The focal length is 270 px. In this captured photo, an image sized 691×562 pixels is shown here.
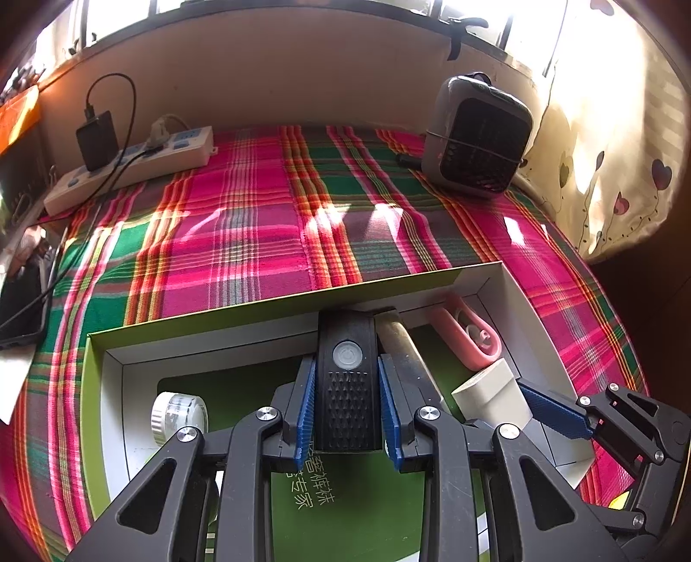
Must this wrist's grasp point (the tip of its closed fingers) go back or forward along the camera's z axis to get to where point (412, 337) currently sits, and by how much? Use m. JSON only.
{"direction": "forward", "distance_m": 0.020}

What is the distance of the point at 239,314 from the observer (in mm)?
110

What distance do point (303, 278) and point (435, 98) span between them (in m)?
0.393

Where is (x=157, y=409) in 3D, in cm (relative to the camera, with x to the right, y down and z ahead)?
(-7.6, 4.7, 8.1)

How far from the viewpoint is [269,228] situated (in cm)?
18.8

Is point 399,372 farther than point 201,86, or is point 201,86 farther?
point 201,86

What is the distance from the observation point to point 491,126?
7.95 inches

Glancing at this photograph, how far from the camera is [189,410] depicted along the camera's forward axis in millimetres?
88

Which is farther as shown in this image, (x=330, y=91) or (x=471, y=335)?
(x=330, y=91)

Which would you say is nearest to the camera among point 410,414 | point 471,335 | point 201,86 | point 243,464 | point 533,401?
point 243,464

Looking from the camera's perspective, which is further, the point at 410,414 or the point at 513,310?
the point at 513,310

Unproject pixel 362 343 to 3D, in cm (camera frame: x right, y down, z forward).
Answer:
(0.8, 2.2, 11.7)

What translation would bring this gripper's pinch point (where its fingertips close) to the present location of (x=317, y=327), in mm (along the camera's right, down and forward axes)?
(-14, -18, 5)

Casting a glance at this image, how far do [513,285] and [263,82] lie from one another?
388mm

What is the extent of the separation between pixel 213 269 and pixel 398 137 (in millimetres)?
339

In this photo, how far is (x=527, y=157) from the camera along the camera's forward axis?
1.250ft

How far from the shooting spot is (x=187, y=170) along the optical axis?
23.2 cm

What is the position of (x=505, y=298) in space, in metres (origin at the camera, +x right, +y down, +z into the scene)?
(0.106, 0.003, 0.152)

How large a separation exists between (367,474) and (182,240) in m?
0.191

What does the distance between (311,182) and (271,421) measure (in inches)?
8.60

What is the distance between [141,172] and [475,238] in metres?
0.357

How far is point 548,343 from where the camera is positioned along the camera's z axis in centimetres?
12.2

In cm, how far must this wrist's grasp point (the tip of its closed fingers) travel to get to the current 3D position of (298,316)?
3.3

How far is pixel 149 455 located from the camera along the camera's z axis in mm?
87

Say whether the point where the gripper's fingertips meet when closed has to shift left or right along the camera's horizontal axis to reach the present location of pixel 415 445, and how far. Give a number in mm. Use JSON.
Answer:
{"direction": "right", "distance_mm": 22}

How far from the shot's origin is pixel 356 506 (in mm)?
93

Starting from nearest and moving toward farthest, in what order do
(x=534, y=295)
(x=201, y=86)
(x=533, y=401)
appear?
1. (x=533, y=401)
2. (x=534, y=295)
3. (x=201, y=86)
